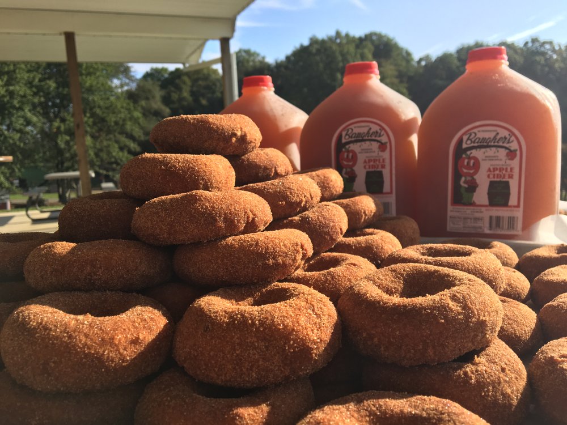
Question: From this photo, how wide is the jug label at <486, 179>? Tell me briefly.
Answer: roughly 8.1 cm

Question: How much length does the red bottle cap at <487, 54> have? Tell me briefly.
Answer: 4.2 cm end to end.

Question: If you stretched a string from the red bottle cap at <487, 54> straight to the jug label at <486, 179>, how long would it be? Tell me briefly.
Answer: It comes to 14.4 cm.

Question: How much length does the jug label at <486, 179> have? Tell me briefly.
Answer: 12.2 cm.

